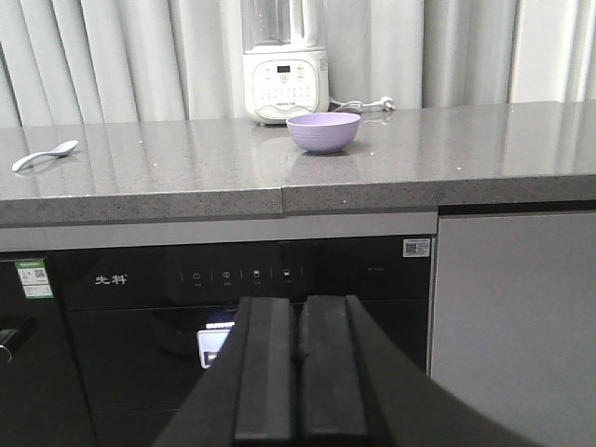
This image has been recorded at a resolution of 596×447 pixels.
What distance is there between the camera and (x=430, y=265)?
2.338ft

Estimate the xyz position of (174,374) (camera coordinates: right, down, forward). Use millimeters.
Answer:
(-212, 286, 801)

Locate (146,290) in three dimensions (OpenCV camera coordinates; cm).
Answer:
(-24.2, 12.9, 74.4)

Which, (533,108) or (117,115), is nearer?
(533,108)

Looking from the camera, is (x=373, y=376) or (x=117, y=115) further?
(x=117, y=115)

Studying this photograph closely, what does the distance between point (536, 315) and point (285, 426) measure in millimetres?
784

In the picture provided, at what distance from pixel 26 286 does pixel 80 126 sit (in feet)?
2.13

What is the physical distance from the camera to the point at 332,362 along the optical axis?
88mm

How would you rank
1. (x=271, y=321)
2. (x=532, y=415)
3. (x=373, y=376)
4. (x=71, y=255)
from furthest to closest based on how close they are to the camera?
1. (x=532, y=415)
2. (x=71, y=255)
3. (x=271, y=321)
4. (x=373, y=376)

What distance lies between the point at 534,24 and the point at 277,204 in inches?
36.26

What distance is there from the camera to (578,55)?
3.868 feet

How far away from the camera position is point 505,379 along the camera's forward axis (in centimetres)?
78.2

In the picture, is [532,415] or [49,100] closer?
[532,415]

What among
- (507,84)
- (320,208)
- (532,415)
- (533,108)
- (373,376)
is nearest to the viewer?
(373,376)

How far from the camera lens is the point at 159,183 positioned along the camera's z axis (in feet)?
2.32

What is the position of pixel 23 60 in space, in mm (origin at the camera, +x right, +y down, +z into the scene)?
(-731, -402, 1241)

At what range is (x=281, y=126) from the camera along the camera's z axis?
3.608ft

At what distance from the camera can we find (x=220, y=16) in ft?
3.96

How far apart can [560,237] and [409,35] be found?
27.63 inches

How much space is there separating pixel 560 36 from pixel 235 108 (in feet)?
2.81

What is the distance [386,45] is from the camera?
1.21m

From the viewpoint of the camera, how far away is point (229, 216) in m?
0.69

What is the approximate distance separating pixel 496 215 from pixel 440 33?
69.9 centimetres
